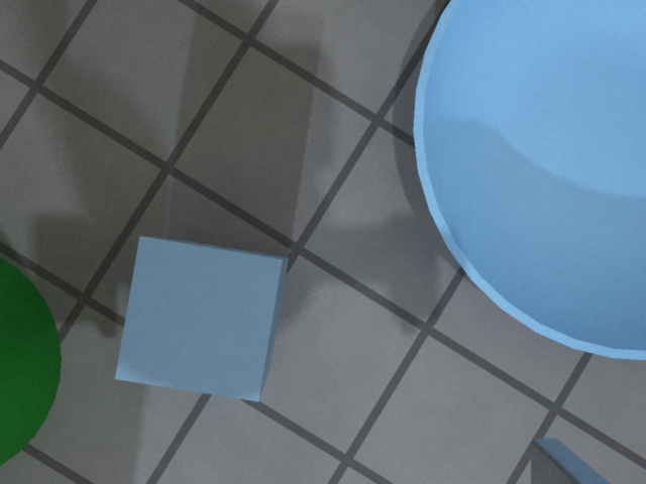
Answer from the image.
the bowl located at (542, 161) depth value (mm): 186
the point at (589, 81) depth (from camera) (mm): 188
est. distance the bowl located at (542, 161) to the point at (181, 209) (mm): 136
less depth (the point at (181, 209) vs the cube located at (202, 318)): cube located at (202, 318)
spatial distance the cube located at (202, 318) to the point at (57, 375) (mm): 77
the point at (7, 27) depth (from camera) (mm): 187
